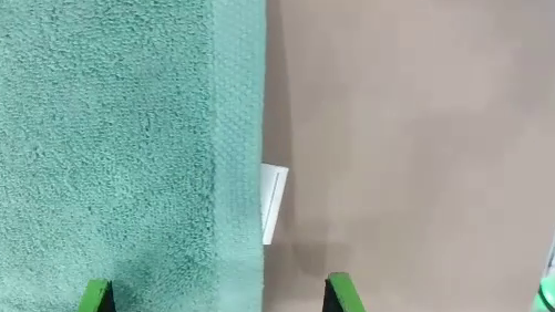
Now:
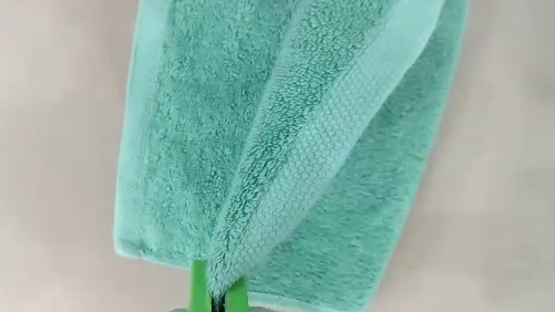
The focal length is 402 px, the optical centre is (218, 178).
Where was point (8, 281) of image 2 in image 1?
out of view
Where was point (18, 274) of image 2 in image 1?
out of view
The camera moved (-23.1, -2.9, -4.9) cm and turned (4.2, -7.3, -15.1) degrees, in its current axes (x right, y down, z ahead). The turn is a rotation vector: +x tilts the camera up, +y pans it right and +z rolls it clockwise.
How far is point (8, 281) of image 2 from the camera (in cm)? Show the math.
Same point in image 1: out of view, so can't triangulate
Depth by eye ≈ 29.3 cm
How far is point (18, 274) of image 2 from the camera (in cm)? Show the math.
Same point in image 1: out of view, so can't triangulate
Depth by eye ≈ 28.8 cm
